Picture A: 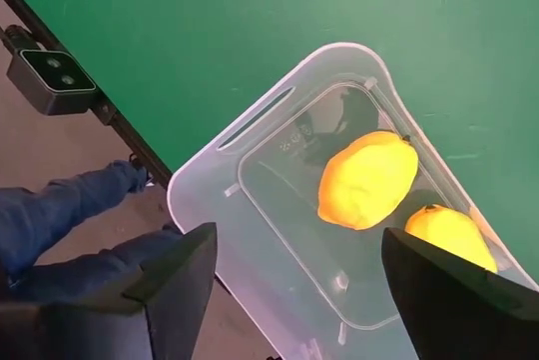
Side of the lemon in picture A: right.
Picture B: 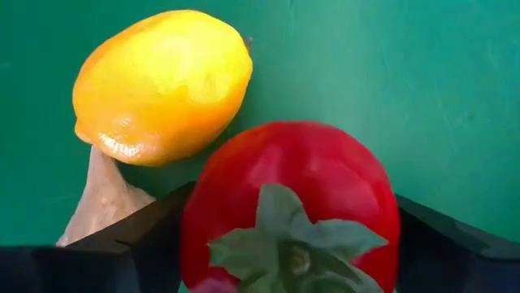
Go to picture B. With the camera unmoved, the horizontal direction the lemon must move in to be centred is right.
